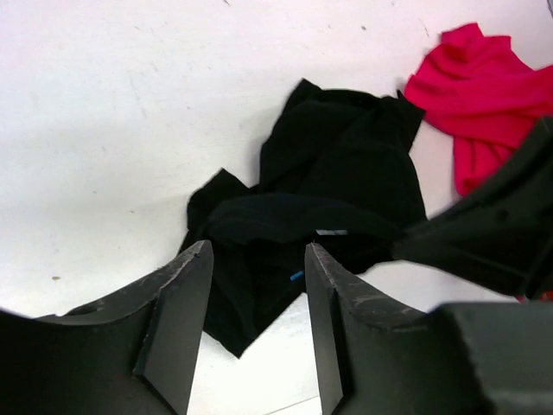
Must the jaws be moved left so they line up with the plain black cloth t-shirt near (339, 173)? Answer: No.
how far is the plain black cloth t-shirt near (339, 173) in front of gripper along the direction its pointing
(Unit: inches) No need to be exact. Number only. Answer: 7
